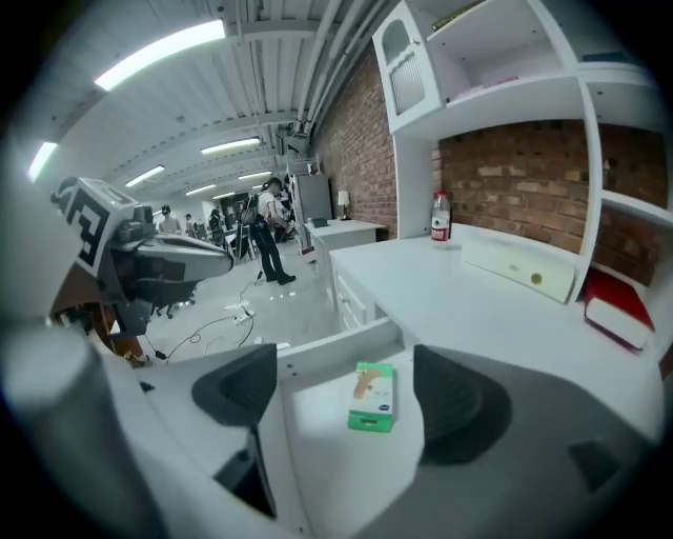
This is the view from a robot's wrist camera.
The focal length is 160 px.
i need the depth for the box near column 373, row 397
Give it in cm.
23 cm
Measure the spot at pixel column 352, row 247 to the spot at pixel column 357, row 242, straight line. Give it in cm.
62 cm
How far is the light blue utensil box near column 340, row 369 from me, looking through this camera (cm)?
This image doesn't seem to have a light blue utensil box in it.
